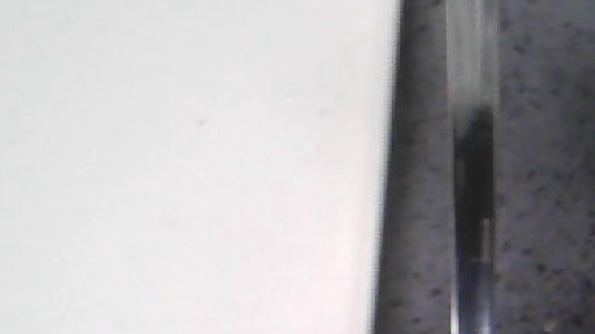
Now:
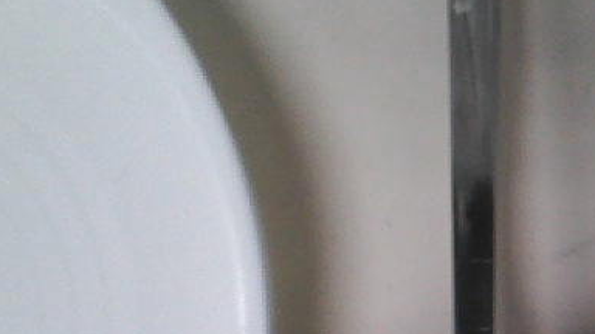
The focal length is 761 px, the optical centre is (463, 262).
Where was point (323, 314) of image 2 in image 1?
out of view
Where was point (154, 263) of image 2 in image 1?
out of view
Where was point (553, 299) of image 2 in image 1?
out of view
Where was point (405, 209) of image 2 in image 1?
out of view
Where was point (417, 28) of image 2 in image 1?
out of view
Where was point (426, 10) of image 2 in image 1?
out of view
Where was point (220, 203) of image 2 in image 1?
out of view
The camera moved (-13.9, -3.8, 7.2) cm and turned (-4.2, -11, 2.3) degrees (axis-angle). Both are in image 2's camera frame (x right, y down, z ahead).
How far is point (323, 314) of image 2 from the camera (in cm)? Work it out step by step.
In image 1: out of view, so can't triangulate
Estimated depth ≈ 13.9 cm
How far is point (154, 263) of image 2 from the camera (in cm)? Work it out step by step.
In image 1: out of view, so can't triangulate
Estimated depth ≈ 14.1 cm
